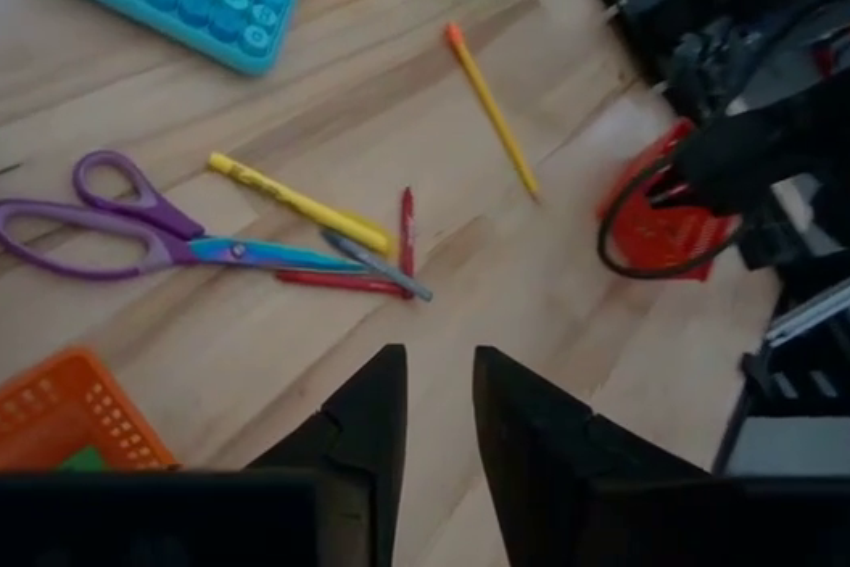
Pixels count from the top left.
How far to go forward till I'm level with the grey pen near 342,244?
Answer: 9.6 in.
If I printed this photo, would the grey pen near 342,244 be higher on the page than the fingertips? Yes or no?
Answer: Yes.
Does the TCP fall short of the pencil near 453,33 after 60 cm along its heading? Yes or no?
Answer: No.
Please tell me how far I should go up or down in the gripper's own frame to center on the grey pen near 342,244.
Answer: Down 1.6 in.
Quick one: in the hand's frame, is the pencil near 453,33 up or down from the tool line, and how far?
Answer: Up 4.2 in.
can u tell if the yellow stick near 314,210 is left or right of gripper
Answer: Left.
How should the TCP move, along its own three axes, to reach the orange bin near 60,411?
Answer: Left 6.9 in, then down 3.5 in, then forward 4.6 in.
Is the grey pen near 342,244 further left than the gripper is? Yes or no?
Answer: Yes.
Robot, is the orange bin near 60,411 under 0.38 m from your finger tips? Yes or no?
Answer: Yes.
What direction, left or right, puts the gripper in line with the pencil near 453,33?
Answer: Right.
